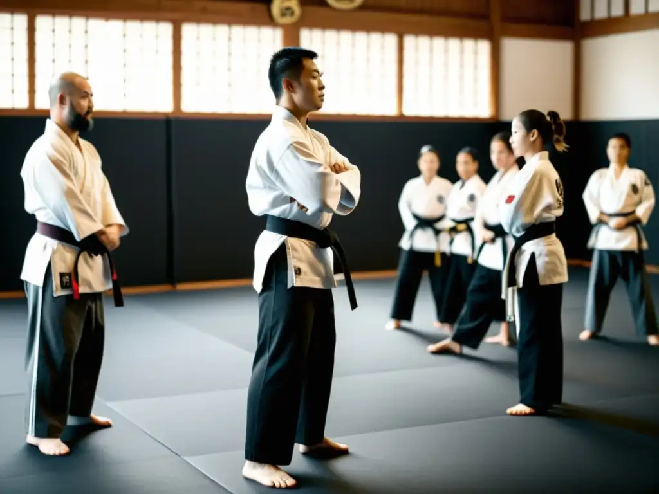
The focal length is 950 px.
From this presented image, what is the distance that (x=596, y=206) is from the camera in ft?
19.6

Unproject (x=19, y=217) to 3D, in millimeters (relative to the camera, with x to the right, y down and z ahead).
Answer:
(-2374, -224, 7285)

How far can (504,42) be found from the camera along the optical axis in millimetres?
9250

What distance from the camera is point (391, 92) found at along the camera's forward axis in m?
8.81

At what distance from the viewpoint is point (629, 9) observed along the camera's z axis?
8805mm

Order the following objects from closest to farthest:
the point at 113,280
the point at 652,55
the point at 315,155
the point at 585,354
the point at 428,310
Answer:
the point at 315,155, the point at 113,280, the point at 585,354, the point at 428,310, the point at 652,55

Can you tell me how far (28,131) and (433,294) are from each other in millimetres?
3384

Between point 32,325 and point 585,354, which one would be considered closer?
point 32,325

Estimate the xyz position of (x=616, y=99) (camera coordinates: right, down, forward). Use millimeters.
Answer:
(2729, -1403, 9031)

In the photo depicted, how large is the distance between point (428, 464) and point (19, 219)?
4.85 metres

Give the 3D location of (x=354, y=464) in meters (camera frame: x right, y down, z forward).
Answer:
(0.09, 0.77, 3.39)

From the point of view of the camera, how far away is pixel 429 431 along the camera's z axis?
3803 mm

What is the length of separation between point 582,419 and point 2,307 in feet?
14.5

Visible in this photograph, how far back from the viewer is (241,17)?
26.2ft

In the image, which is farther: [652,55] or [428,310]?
[652,55]

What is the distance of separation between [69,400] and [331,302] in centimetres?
116

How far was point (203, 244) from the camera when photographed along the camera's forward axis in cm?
797

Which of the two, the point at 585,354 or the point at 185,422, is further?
the point at 585,354

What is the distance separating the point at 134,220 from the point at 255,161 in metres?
4.78

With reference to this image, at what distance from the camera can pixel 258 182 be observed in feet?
10.3

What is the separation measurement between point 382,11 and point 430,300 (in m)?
2.91

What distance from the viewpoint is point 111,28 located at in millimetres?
7523

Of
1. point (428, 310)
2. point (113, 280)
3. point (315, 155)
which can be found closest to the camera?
point (315, 155)
